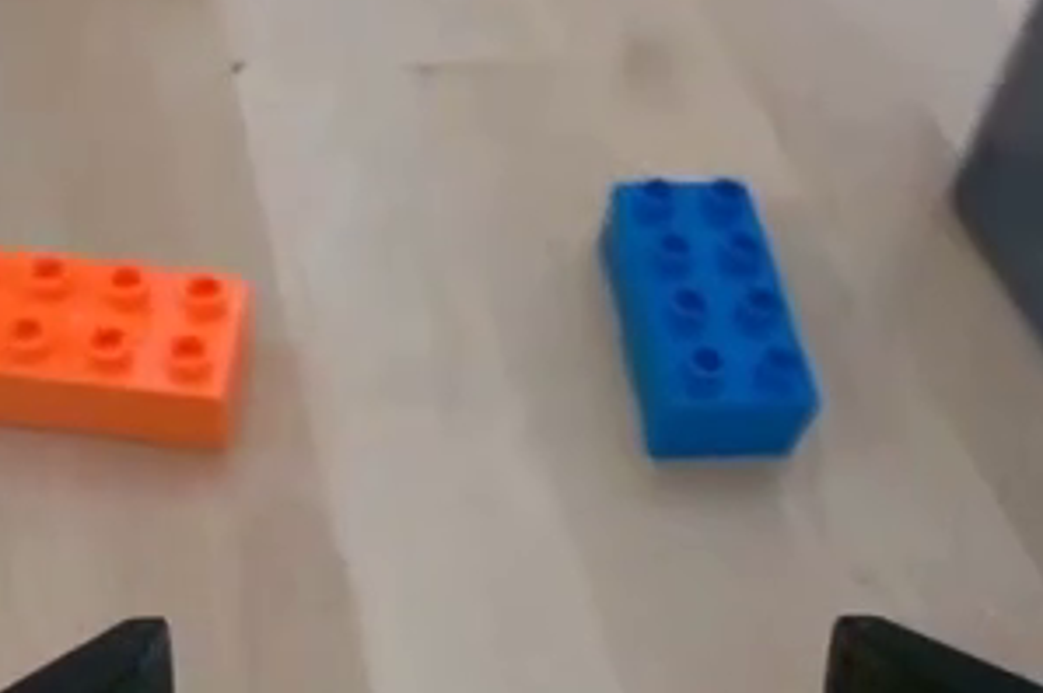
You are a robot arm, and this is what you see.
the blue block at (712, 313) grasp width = 1.4 inches
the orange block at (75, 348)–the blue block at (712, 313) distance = 5.2 inches
